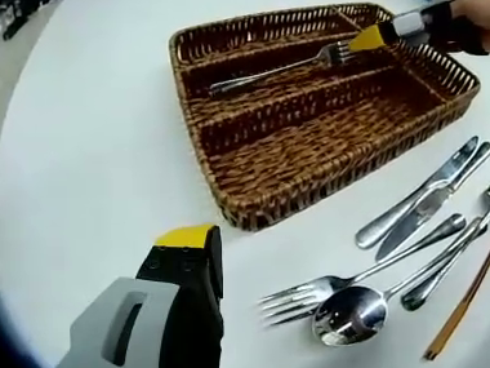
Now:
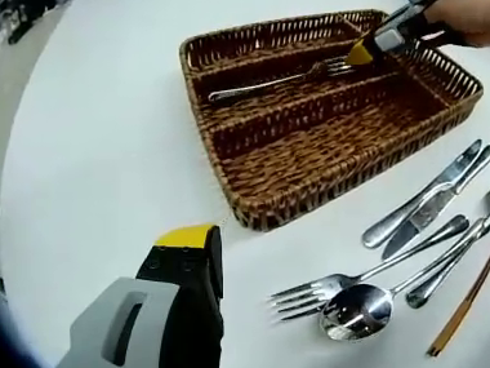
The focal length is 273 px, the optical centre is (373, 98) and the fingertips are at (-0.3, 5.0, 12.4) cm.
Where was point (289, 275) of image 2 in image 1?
[280, 277]
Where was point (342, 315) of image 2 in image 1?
[334, 321]
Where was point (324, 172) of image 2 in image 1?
[315, 169]
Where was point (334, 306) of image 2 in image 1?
[326, 312]
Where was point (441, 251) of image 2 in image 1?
[437, 251]
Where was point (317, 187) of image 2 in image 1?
[309, 185]
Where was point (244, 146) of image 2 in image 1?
[233, 142]
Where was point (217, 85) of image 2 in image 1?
[207, 79]
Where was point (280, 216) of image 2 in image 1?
[270, 215]
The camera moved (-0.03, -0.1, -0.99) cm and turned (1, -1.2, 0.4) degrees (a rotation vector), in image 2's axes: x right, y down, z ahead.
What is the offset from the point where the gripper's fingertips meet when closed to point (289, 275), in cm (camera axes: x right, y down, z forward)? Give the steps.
Match in image 1: (280, 277)
Lens distortion: too large to triangulate
Estimated depth ≈ 17.4 cm
Right of the camera ≈ -6.6 cm
Down from the camera ≈ 13.9 cm
Offset = (right, down, depth) - fingertips = (-6.6, 13.9, 17.4) - (-0.3, 5.0, 12.4) = (-6.3, 8.9, 5.0) cm
Would closing now pinch that exact spot? no
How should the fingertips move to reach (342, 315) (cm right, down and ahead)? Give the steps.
Match in image 1: (334, 321)
Lens distortion: too large to triangulate
Estimated depth ≈ 13.7 cm
Right of the camera ≈ -2.1 cm
Down from the camera ≈ 14.3 cm
Offset = (right, down, depth) - fingertips = (-2.1, 14.3, 13.7) - (-0.3, 5.0, 12.4) = (-1.8, 9.3, 1.3) cm
Would closing now pinch that exact spot? no
